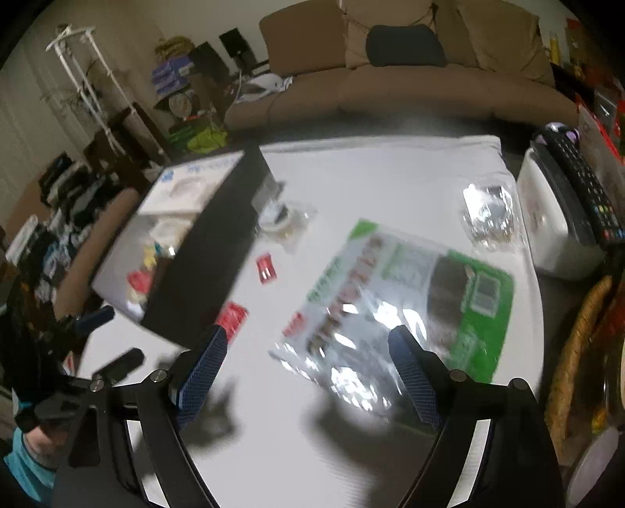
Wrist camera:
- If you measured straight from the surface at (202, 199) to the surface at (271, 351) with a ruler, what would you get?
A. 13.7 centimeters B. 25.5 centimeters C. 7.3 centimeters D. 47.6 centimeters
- B
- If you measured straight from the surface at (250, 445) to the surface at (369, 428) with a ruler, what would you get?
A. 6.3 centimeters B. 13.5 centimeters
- B
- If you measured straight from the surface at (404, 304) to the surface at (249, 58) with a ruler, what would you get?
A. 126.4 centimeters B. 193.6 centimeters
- B
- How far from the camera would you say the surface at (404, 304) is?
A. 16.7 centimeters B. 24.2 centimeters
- B
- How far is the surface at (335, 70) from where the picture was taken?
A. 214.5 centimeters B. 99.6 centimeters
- B
